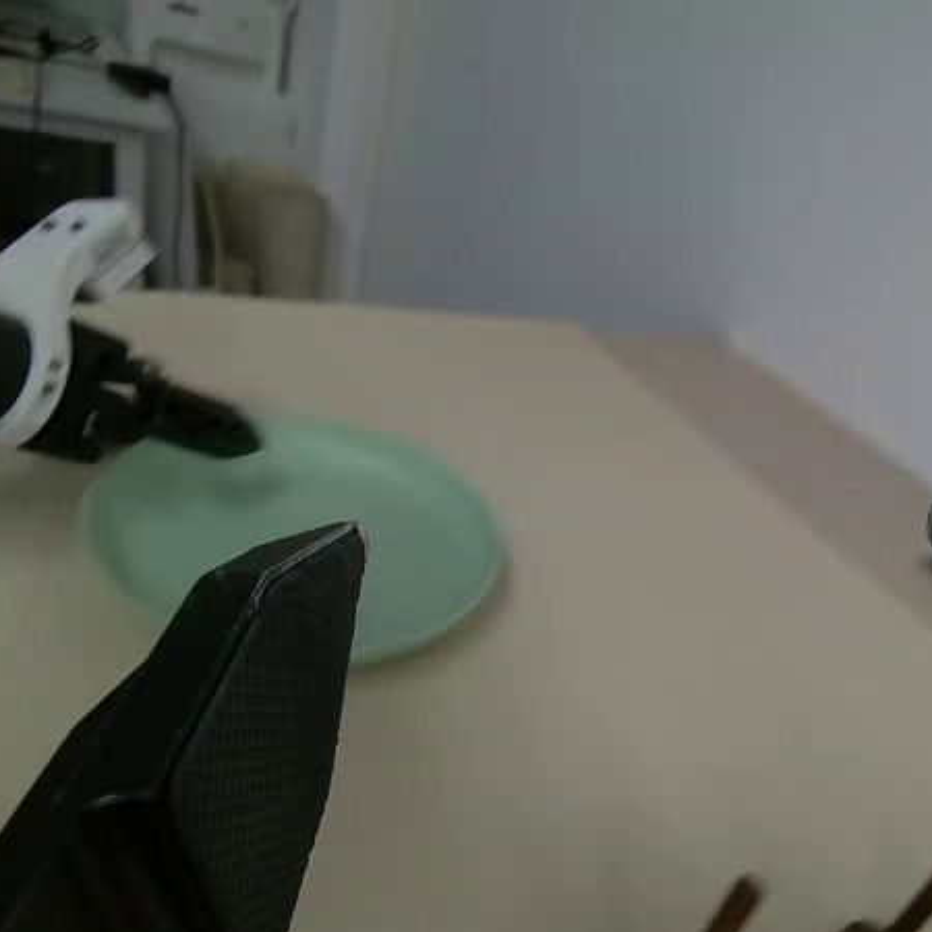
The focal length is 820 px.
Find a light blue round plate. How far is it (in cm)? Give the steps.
Position in the image: (168, 512)
Opposite edges: (88, 489), (496, 575)
Span in pixels = sqrt((496 - 88)**2 + (575 - 489)**2) = 417 px
Physical span ~ 19.7 cm
Depth = focal length * physical span / span in pixels = 820 * 19.7 / 417 = 38.7 cm
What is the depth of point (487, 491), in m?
0.505
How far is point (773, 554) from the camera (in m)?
0.536
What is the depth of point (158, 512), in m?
0.399
